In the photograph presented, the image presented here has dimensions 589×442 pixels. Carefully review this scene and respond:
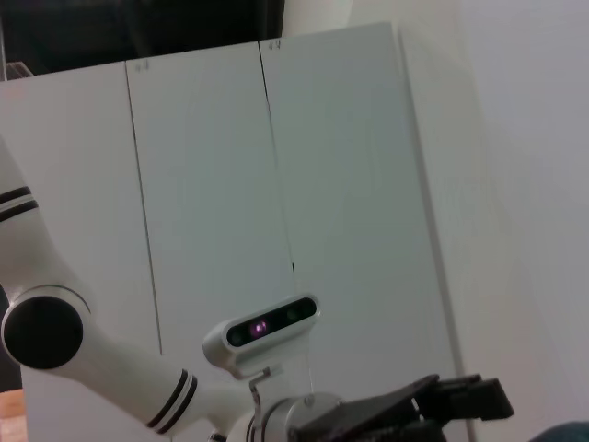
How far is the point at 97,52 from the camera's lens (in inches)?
159.15

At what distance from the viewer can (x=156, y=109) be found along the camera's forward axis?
137.7 cm

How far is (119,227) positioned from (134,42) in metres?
2.980

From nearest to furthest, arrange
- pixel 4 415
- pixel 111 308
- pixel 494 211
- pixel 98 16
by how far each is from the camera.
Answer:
pixel 494 211
pixel 111 308
pixel 4 415
pixel 98 16

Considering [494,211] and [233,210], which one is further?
[233,210]

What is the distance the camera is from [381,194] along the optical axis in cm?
136.5

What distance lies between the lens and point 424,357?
1335mm

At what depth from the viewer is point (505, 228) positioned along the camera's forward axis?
39.09 inches

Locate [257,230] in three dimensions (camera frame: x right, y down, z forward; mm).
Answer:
(-106, 18, 1353)

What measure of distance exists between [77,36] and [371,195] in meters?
3.280

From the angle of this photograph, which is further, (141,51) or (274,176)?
(141,51)

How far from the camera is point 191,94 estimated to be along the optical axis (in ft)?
4.537

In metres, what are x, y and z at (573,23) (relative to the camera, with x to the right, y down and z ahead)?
(0.347, -0.254, 0.715)

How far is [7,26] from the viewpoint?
138.40 inches

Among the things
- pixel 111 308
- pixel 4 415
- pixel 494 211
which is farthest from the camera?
pixel 4 415

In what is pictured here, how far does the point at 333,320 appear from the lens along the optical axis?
1341 millimetres

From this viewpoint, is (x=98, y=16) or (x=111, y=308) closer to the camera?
(x=111, y=308)

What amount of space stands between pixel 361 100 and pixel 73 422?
40.42 inches

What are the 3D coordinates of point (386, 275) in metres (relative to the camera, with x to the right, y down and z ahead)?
(0.209, 0.128, 1.350)

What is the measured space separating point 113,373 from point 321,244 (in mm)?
953

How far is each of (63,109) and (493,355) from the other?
113.4 centimetres

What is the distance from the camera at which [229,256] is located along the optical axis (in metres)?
1.346

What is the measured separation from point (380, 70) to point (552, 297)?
0.739 metres
